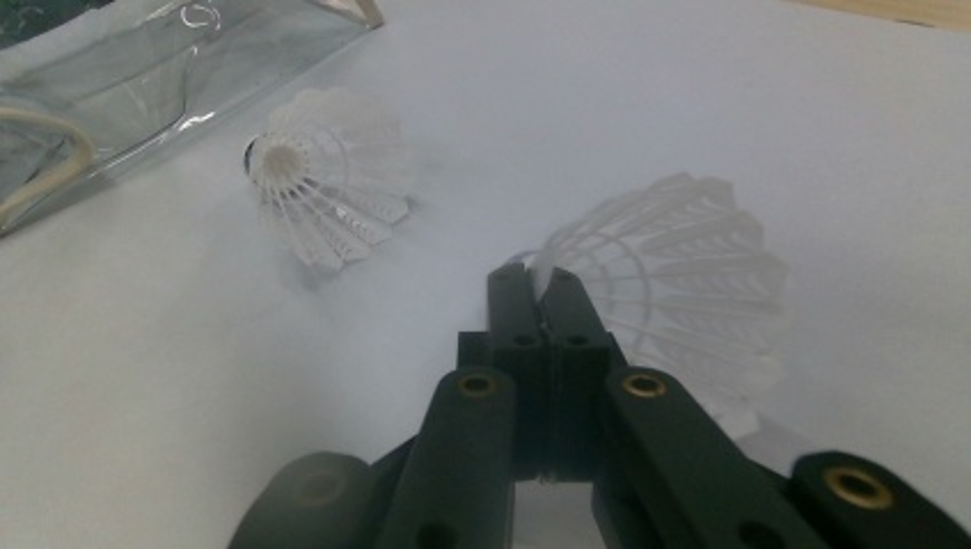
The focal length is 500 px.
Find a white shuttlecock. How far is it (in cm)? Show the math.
Pixel: (328, 158)
Opposite edges: (273, 232), (390, 115)
Apparent size = sqrt((390 - 273)**2 + (232 - 115)**2) = 165 px
True size ~ 6.9 cm
Distance from the camera = focal length * true size / apparent size = 500 * 6.9 / 165 = 20.9 cm
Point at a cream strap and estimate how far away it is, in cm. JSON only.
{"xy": [56, 177], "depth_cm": 24.8}
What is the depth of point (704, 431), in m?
0.06
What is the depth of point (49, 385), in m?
0.18
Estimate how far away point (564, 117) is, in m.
0.23
